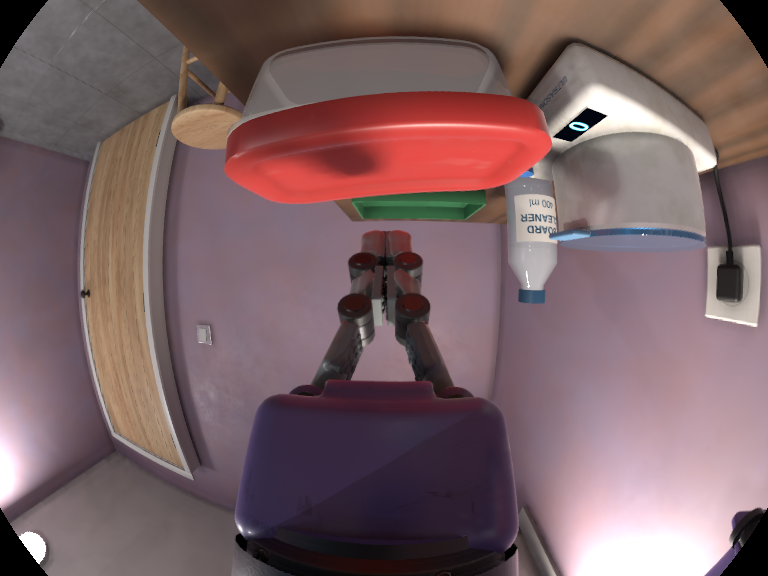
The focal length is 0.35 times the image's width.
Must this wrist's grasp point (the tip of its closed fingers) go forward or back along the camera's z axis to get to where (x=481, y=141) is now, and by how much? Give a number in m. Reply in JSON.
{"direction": "back", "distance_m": 0.022}

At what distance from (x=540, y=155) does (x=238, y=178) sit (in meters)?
0.157

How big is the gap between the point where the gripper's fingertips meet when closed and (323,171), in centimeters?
6.3

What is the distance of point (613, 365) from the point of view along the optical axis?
0.330 metres

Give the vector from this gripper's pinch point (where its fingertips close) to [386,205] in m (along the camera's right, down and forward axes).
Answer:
(0.004, -0.142, 0.359)

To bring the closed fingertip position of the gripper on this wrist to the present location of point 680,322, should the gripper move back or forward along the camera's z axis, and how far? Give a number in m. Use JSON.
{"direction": "forward", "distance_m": 0.063}

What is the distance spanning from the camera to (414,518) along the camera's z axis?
0.037 metres

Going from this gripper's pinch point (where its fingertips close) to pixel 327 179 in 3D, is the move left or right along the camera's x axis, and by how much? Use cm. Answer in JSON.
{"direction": "left", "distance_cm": 3.6}

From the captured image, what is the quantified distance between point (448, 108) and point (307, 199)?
0.393ft

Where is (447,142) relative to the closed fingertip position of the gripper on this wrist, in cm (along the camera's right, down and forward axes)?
(2.9, -5.5, -1.9)

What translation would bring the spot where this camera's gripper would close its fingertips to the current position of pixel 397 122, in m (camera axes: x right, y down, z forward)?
(0.004, -0.049, -0.042)

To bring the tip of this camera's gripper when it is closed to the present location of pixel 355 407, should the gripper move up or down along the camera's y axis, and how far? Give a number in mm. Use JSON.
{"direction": "down", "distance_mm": 41}

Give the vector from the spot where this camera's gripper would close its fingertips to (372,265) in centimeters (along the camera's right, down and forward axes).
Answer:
(-0.6, 0.5, -1.8)

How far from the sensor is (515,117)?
0.279ft

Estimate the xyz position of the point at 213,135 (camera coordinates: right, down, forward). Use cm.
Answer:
(-58.9, -52.7, 68.4)

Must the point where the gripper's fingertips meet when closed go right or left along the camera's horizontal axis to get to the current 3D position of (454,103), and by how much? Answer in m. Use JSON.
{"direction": "right", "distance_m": 0.027}

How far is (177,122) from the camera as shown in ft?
1.762

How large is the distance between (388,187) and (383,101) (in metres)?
0.085

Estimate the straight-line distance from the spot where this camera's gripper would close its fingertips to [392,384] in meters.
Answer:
0.076

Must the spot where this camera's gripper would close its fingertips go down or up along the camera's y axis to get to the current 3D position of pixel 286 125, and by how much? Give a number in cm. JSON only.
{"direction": "up", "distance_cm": 5.2}
